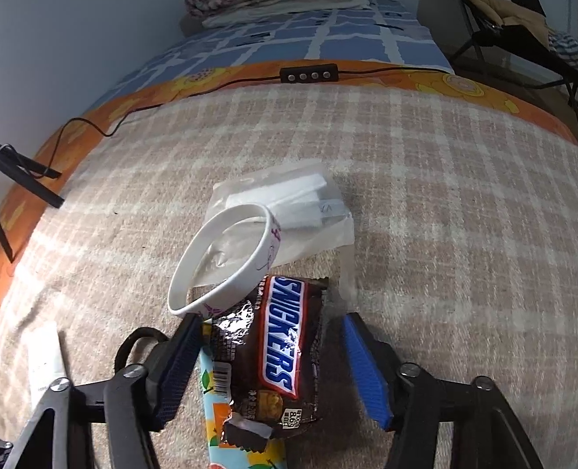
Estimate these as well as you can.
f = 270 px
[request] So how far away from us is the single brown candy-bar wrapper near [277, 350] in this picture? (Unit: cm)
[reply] 9.7
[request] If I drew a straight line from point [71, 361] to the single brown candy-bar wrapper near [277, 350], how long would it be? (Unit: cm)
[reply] 15.2
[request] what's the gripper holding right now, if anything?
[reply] nothing clearly gripped
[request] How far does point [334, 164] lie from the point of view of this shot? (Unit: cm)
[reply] 18.2
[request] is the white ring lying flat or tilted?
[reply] tilted up
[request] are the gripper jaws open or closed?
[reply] The jaws are open.
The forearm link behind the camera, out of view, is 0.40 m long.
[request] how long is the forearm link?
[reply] 0.40 m
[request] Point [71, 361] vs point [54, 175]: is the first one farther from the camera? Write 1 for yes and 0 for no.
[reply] 0
